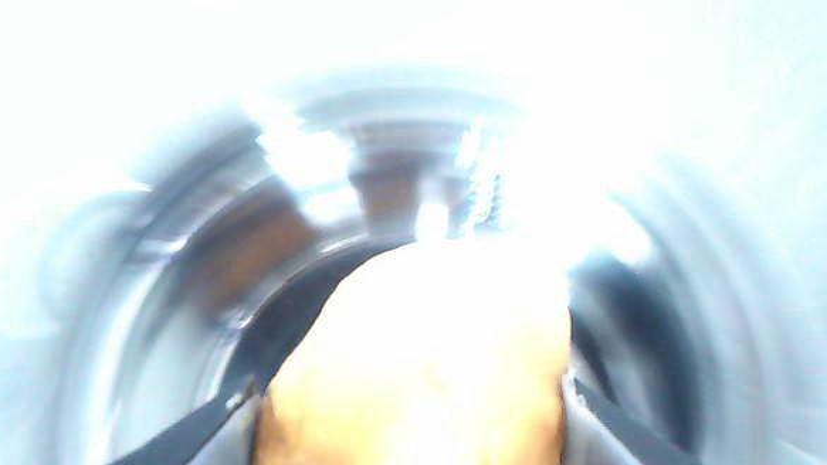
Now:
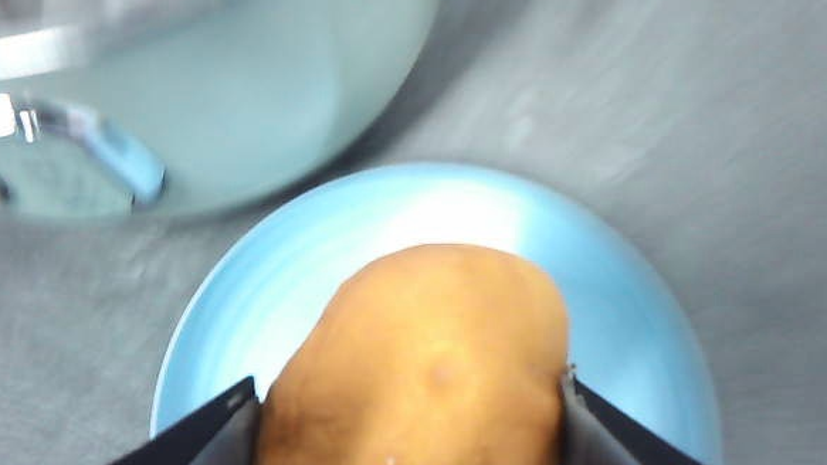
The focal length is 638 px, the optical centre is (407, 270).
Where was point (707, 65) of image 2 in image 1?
out of view
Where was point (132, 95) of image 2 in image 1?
out of view
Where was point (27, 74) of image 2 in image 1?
out of view
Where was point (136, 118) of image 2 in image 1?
out of view
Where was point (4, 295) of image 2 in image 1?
out of view
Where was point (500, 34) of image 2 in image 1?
out of view
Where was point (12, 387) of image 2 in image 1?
out of view
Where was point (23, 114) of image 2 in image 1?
out of view
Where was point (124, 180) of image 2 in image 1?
out of view
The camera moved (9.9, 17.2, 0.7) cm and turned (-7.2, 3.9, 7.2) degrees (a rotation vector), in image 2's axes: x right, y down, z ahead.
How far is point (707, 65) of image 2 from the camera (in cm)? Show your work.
In image 1: out of view, so can't triangulate
Depth: about 29.6 cm
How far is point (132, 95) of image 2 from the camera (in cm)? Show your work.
In image 1: out of view, so can't triangulate
Depth: about 17.7 cm
